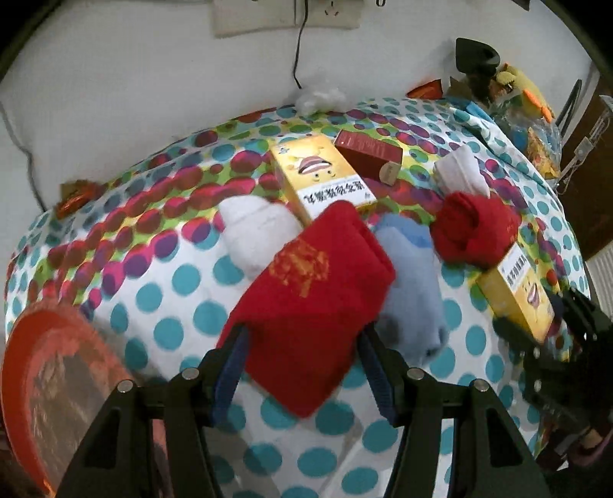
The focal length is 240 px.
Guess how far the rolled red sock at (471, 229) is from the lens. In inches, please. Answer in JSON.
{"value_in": 5.4}

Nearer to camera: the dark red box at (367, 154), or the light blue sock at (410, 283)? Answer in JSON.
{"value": "light blue sock"}

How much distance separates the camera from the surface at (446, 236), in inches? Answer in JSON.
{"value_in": 6.2}

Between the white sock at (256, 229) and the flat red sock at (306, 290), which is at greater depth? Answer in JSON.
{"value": "white sock"}

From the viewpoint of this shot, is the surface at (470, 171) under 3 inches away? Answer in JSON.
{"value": false}

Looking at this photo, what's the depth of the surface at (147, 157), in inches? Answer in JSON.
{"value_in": 8.6}

